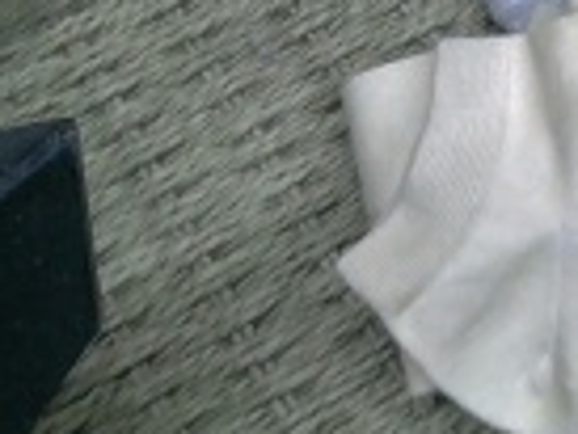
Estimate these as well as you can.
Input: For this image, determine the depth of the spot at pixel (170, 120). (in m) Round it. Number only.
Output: 0.25
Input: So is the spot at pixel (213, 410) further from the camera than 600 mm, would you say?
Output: No
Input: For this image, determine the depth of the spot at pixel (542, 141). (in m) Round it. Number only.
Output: 0.20
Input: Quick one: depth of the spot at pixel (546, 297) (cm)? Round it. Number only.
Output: 20
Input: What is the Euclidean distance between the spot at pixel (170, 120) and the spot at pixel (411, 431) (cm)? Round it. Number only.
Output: 10
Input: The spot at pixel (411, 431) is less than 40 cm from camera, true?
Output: Yes
